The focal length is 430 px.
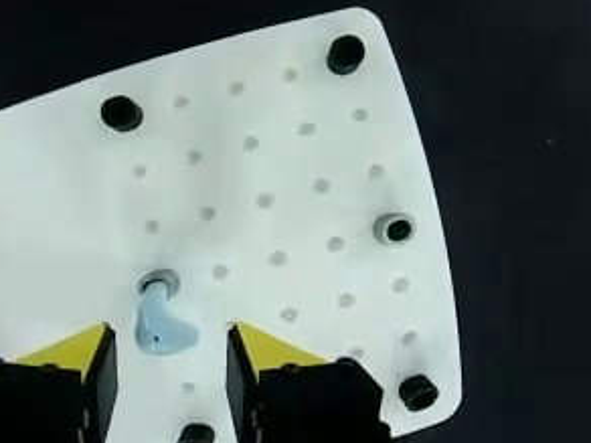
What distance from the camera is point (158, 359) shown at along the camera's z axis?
14.1cm

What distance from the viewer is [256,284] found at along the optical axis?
0.469 ft

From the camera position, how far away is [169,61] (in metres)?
0.14

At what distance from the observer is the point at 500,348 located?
15.5 centimetres

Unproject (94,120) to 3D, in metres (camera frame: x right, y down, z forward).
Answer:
(-0.071, -0.036, 0.138)

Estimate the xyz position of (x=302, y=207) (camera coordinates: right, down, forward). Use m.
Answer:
(0.002, -0.005, 0.144)

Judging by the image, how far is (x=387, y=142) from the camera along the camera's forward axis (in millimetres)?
145

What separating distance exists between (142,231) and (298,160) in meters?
0.06

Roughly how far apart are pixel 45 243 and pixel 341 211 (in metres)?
0.11

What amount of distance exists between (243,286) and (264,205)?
28 millimetres

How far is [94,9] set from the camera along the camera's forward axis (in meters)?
0.14

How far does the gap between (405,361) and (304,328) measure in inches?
1.60

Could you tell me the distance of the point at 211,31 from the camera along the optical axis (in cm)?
14.7

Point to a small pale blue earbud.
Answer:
(160, 320)

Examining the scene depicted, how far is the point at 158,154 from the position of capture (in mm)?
140
